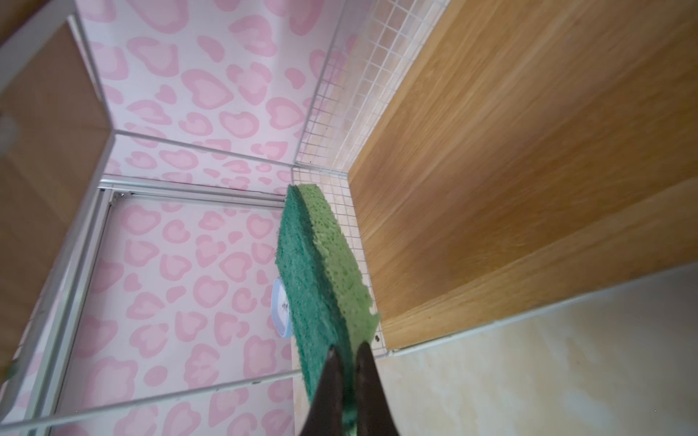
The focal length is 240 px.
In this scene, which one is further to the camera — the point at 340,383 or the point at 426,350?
the point at 426,350

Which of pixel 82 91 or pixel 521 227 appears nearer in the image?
pixel 521 227

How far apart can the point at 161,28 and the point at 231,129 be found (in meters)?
0.176

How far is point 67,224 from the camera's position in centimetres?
15.6

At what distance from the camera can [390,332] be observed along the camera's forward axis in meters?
0.214

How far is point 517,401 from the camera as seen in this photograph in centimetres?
13.3

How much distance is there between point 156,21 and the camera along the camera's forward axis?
12.69 inches

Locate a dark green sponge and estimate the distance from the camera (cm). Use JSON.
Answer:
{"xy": [317, 266], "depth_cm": 11.3}

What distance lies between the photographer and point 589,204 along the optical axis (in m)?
0.103

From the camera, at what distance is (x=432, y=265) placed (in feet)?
0.578

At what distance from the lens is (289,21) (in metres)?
0.341

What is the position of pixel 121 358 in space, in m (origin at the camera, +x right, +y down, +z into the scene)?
(-0.435, 0.251, 0.471)

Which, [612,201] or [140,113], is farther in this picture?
[140,113]

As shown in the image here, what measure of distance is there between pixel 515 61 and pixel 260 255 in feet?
2.093

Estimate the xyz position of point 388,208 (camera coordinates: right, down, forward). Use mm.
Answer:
(39, -10, 226)

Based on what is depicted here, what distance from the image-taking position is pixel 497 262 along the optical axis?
0.136 metres

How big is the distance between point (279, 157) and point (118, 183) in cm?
36.0

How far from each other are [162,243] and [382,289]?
575 mm
